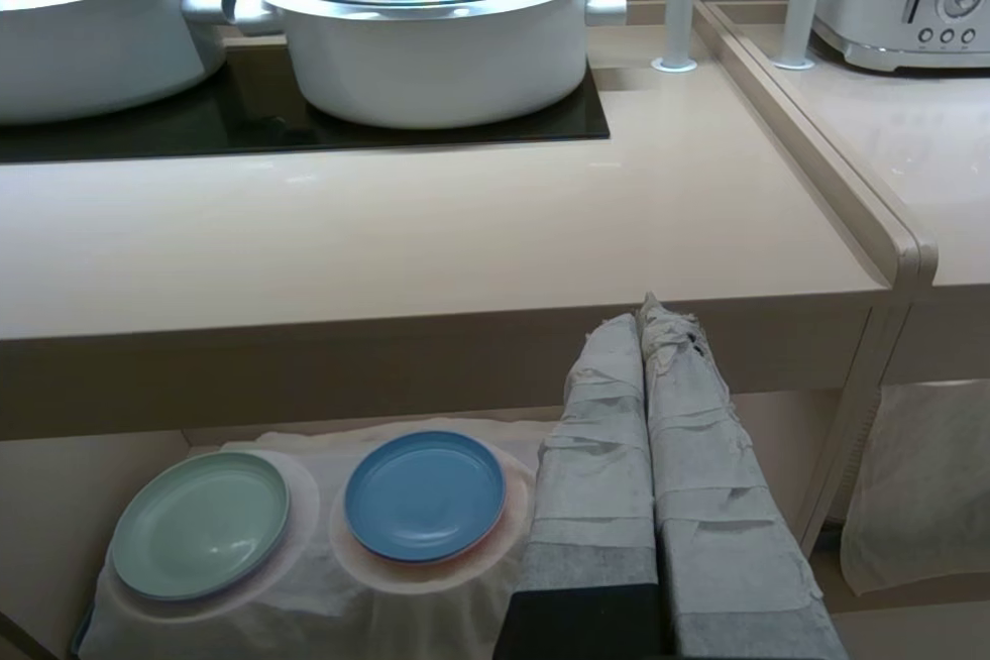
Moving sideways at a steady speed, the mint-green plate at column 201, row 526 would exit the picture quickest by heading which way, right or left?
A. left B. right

A

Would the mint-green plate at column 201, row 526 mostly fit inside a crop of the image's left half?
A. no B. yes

B

